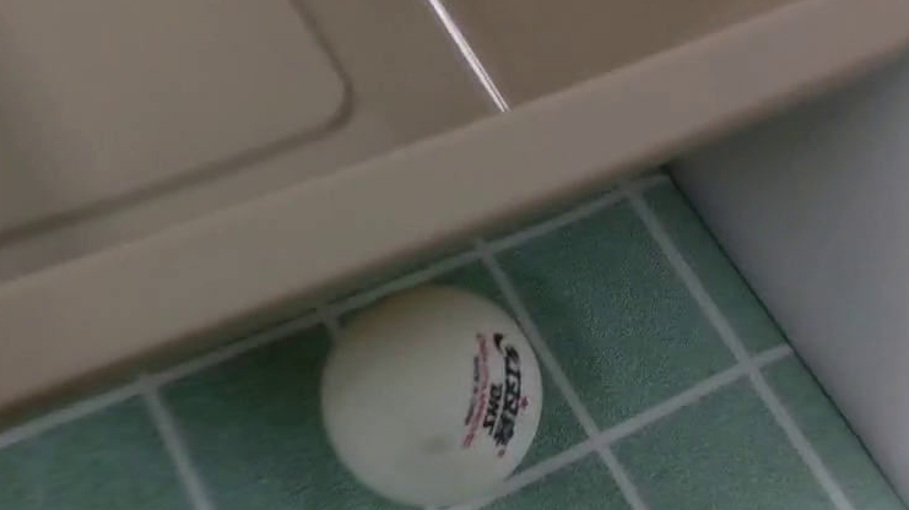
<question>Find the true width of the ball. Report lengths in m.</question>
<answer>0.039m or so.</answer>
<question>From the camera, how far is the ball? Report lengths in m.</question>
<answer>The depth is 0.190m.</answer>
